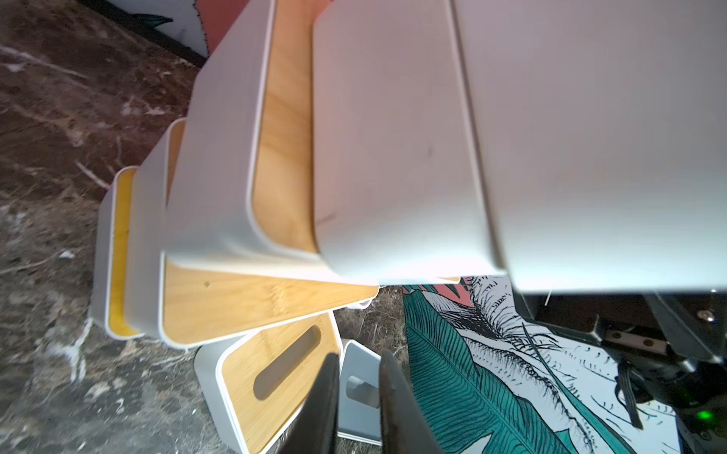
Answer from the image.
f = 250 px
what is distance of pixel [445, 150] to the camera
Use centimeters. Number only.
6.8
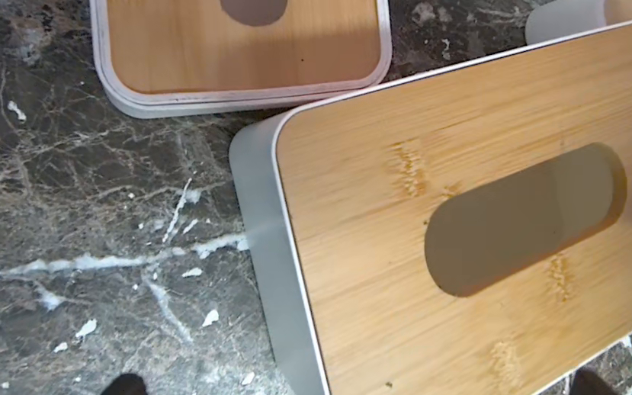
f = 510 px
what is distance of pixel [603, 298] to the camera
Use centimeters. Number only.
22.9
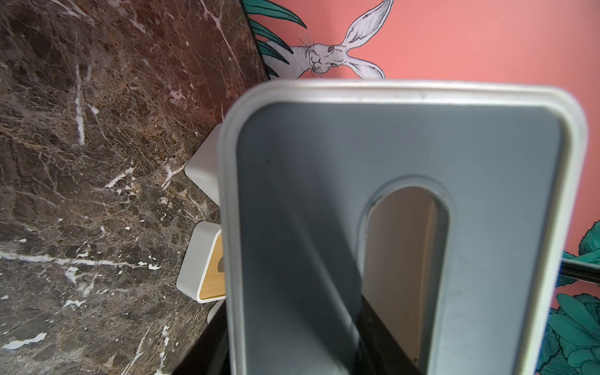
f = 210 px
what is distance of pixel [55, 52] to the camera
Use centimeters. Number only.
22.3
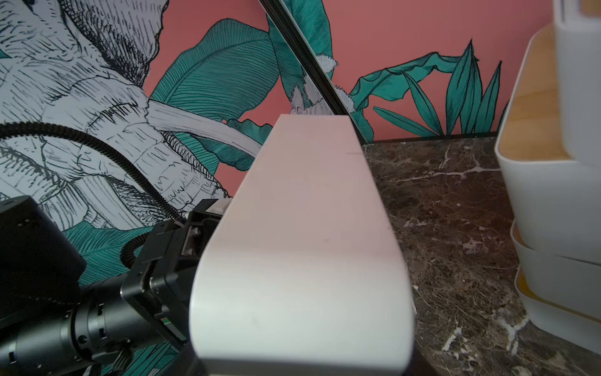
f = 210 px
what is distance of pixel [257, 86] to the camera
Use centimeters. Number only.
58.3
